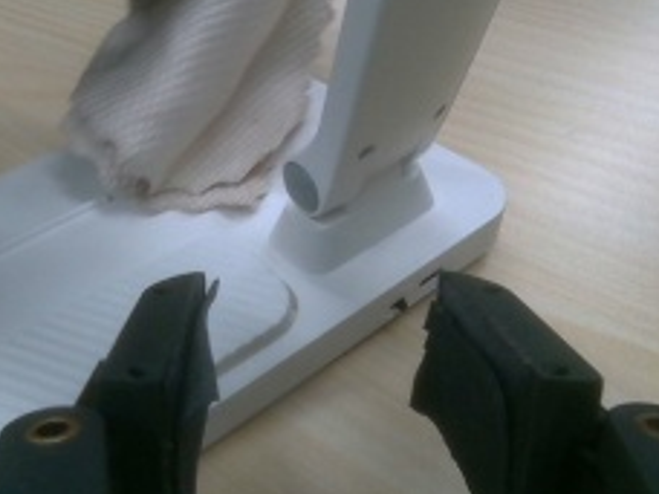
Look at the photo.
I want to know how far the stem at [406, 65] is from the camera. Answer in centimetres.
Approximately 10.6 cm.
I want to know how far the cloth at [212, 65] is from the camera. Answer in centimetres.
Approximately 17.1 cm.
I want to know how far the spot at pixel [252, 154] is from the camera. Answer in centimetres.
Approximately 19.0 cm.
